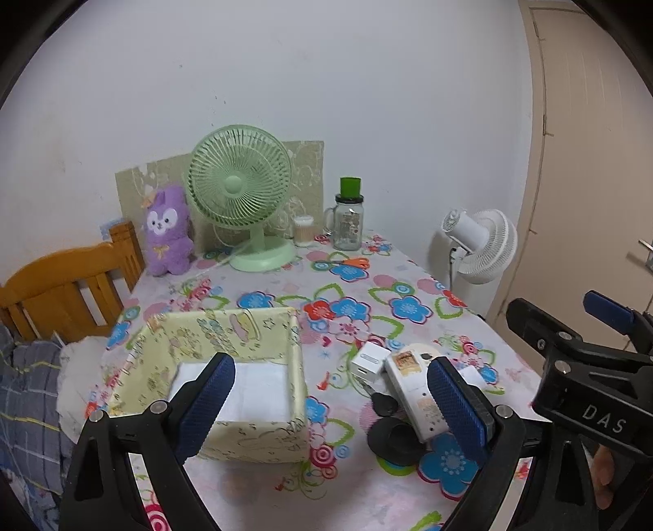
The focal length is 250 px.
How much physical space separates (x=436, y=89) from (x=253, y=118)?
1.983 feet

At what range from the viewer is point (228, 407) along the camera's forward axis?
0.871ft

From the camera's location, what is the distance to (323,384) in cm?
31.3

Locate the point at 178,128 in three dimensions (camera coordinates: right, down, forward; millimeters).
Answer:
(-385, -402, 462)

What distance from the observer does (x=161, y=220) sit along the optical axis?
501 mm

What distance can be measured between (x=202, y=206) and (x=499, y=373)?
61.4cm

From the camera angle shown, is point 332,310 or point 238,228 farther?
point 238,228

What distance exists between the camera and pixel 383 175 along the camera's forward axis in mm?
727

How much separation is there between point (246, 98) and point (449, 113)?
0.67 meters

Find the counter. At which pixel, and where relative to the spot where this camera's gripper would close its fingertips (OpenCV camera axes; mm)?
[286,482], offset (-44, 169, 68)

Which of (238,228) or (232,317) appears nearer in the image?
(232,317)

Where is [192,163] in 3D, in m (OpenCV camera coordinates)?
(-0.261, -0.232, 0.388)

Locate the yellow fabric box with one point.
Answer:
(229, 347)

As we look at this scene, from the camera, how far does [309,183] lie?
671 mm

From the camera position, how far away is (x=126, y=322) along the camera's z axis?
1.279 feet

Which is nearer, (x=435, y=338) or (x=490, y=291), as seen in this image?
(x=435, y=338)

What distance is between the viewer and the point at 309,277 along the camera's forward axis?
1.775ft

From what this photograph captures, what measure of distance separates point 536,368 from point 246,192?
1.56 m

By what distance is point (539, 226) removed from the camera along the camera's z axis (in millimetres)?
886
